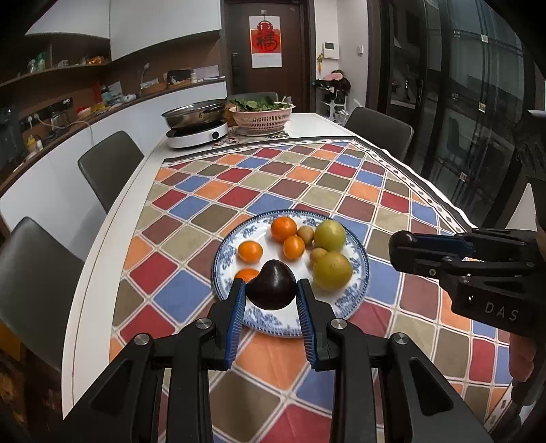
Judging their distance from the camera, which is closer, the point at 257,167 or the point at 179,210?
the point at 179,210

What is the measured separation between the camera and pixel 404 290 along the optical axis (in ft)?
0.807

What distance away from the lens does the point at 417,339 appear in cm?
19.0

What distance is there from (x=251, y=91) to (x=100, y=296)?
2355mm

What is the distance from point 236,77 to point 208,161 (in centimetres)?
188.3

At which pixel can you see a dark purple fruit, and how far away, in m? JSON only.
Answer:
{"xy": [272, 290], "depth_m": 0.110}

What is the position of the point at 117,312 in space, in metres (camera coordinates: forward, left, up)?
(0.232, 0.226, -0.120)

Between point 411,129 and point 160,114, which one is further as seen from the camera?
point 160,114

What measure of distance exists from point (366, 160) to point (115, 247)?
0.683 metres

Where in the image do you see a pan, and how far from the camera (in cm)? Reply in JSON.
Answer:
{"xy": [193, 116], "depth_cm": 61.1}

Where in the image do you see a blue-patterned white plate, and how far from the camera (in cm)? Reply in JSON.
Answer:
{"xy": [358, 266], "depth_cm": 27.1}

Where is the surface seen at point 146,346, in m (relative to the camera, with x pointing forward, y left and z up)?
(0.062, 0.048, -0.044)

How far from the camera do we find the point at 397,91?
183.1cm

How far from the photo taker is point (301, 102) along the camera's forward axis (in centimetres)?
211.9

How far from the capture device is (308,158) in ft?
1.834

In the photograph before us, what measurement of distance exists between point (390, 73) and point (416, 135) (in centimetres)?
66.9

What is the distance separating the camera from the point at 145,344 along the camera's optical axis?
0.062 metres

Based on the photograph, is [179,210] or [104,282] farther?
[179,210]

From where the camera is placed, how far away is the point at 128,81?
1.295 metres

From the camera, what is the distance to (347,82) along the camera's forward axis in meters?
1.635
